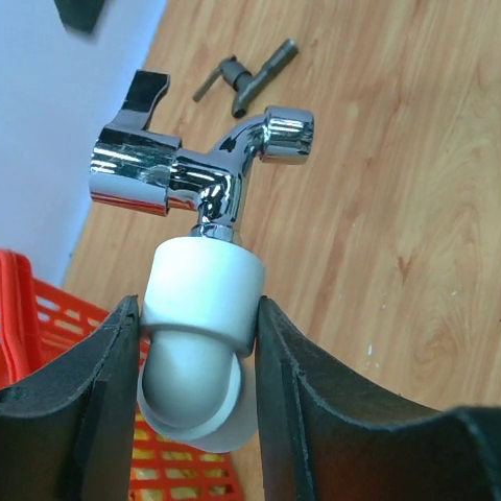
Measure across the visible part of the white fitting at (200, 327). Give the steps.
Real size ≈ 6.0 cm
Endpoints: (195, 446), (205, 238)
Size in the image = √((205 - 195)² + (446 - 238)²) = 208 px
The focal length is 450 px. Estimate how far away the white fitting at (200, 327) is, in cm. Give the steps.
Depth = focal length × real size / size in the image = 450 × 6.0 / 208 = 13.0 cm
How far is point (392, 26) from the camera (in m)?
0.457
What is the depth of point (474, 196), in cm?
35.7
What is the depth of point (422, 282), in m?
0.363
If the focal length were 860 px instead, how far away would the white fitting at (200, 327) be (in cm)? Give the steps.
Depth = focal length × real size / size in the image = 860 × 6.0 / 208 = 24.8 cm
